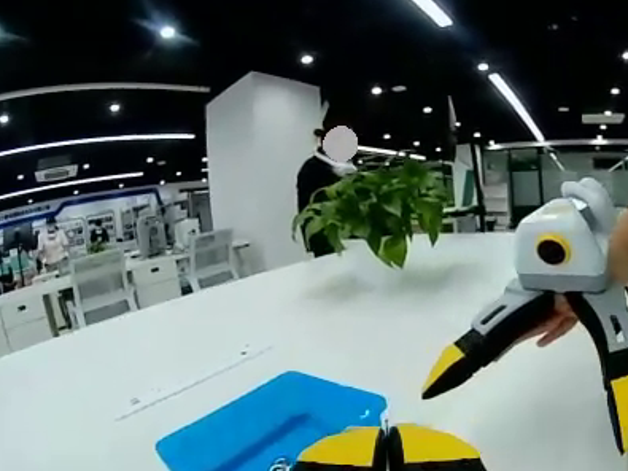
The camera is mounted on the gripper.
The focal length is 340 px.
How far off is the spot at (466, 153) from whoever took this picture?
A. 3ft
B. 7ft
Answer: B
Relative to the camera, is the spot at (137, 89) farther off than the spot at (221, 371)?
A. No
B. Yes
Answer: B
Need to know the nearer one: the spot at (156, 73) or the spot at (194, 239).
A. the spot at (194, 239)
B. the spot at (156, 73)
Answer: A
Where along the depth axis is the spot at (132, 428), counting from the camera?
Answer: 1ft.
Where along the depth axis is the spot at (126, 81), counting from the camera?
A. 7ft
B. 4ft
C. 16ft
D. 11ft
Answer: D
